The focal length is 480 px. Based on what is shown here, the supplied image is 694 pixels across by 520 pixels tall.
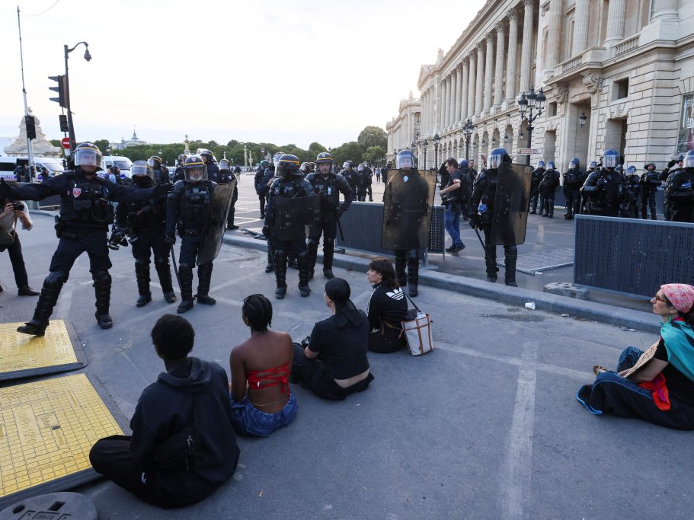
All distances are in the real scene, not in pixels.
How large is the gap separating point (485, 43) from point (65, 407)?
62.1 meters

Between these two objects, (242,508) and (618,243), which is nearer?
(242,508)

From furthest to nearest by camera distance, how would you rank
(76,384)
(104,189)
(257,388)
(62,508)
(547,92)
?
(547,92)
(104,189)
(76,384)
(257,388)
(62,508)

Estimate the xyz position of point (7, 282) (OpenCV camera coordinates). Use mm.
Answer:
(-5397, 363, 7649)

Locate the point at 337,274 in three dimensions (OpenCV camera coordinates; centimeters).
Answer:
(-17, 25, 820)

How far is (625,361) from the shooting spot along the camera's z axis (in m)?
3.61

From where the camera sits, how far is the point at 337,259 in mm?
8789

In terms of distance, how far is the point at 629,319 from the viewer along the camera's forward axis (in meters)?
5.20

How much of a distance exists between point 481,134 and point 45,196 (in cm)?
5564

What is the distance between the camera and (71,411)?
3.48 metres

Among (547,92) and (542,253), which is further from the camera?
(547,92)

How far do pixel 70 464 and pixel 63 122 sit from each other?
1857 cm

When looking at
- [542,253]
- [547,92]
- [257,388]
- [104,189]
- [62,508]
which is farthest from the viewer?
[547,92]

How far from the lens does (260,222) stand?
14.8m

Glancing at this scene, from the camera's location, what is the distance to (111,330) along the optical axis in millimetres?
5420

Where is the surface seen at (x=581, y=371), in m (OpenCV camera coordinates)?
(2.04, 0.97, 4.18)

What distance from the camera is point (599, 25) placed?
91.2ft

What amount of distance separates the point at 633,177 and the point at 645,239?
7.97 metres

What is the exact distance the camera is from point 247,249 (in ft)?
34.7

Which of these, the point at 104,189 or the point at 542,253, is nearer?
the point at 104,189

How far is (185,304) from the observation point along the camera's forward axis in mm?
6067

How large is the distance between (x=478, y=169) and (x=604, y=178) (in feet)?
155

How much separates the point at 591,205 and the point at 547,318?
12.0 ft
